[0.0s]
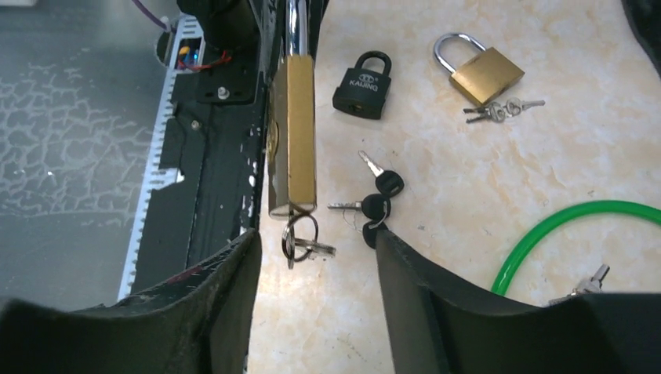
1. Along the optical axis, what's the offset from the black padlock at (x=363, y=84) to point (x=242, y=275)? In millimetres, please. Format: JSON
{"value_mm": -262}
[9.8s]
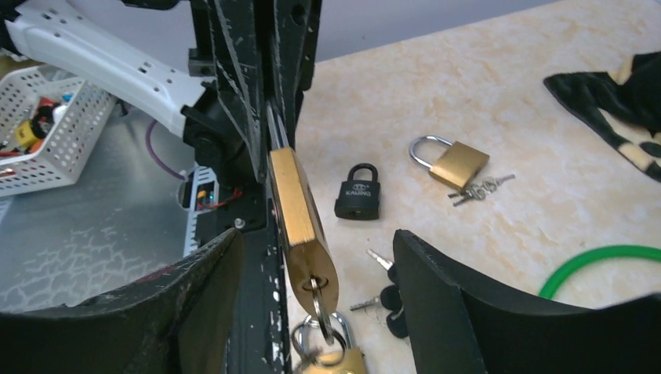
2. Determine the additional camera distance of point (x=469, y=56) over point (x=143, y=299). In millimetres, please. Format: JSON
{"value_mm": 526}
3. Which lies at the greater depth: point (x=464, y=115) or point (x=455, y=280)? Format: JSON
{"value": "point (x=464, y=115)"}
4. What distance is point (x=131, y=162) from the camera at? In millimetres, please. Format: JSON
{"value_mm": 589}
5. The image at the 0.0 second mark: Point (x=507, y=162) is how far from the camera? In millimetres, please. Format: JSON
{"value_mm": 355}
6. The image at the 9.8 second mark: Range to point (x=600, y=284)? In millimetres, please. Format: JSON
{"value_mm": 341}
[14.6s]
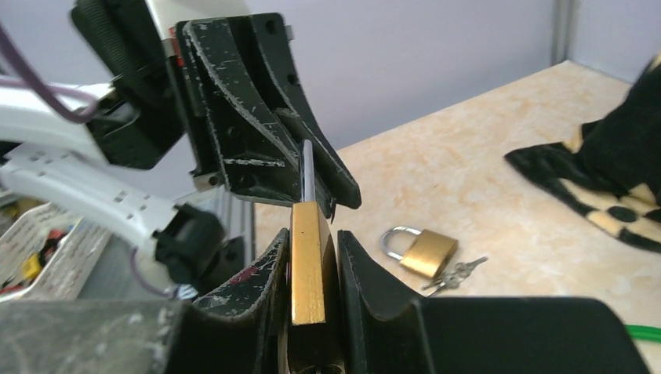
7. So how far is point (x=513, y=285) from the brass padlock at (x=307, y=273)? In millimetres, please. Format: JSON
{"value_mm": 374}
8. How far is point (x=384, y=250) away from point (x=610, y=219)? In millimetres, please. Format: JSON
{"value_mm": 273}
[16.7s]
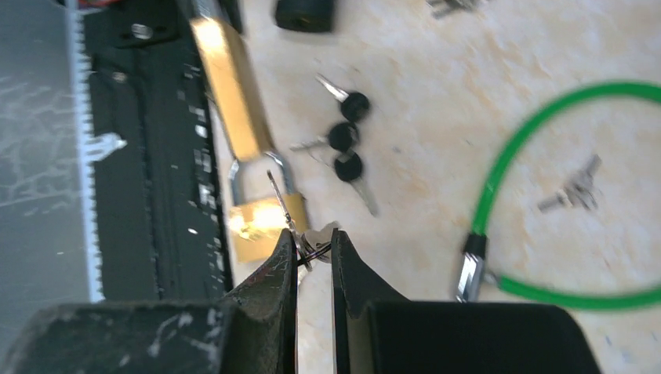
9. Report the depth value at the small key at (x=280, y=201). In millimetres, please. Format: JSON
{"value_mm": 296}
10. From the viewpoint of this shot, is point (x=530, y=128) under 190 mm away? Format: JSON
{"value": false}
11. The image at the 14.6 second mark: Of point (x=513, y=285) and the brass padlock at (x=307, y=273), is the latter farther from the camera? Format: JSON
{"value": false}
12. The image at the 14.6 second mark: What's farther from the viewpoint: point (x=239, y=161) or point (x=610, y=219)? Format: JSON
{"value": "point (x=610, y=219)"}
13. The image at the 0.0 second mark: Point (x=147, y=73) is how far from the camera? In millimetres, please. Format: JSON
{"value_mm": 427}
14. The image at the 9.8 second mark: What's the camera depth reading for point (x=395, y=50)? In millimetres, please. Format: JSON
{"value_mm": 651}
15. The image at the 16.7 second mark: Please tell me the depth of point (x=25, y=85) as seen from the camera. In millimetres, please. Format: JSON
{"value_mm": 339}
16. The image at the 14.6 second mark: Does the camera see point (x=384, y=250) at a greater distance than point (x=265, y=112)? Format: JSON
{"value": true}
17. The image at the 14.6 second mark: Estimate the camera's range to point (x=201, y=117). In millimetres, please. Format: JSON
{"value_mm": 194}
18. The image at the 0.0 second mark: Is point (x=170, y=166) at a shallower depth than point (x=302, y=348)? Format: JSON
{"value": false}
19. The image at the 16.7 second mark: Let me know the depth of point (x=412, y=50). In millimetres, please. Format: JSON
{"value_mm": 316}
